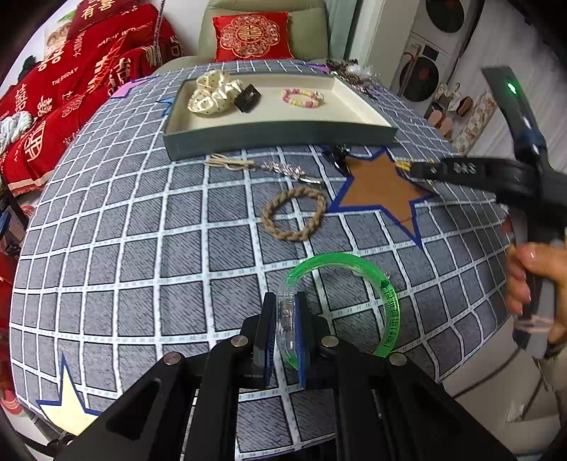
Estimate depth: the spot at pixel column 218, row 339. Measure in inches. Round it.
5

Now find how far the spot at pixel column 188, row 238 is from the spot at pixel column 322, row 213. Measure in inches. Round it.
4

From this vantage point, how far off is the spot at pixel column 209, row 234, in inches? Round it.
6

